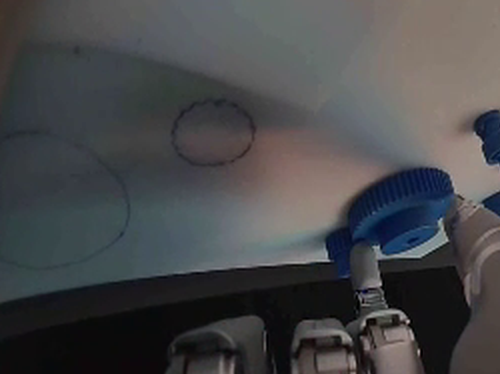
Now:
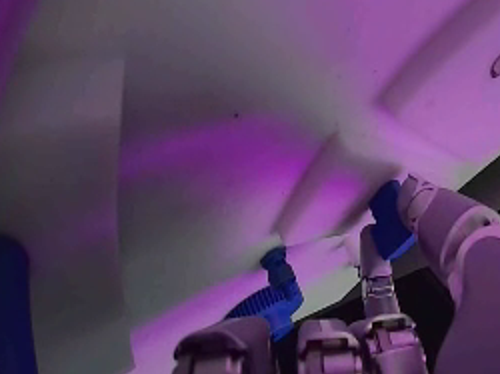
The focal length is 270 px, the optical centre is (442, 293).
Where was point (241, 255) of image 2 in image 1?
[493, 82]
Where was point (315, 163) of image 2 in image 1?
out of view
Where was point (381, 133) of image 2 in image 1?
out of view
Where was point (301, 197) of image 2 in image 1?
out of view
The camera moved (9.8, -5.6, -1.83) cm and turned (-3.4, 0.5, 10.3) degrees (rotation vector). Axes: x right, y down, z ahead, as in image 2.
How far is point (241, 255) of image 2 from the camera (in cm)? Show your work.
Match in image 1: (493, 82)
Lens distortion: too large to triangulate
Depth ≈ 10.2 cm
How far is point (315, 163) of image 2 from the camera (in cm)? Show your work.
Match in image 1: out of view, so can't triangulate
Depth ≈ 8.8 cm
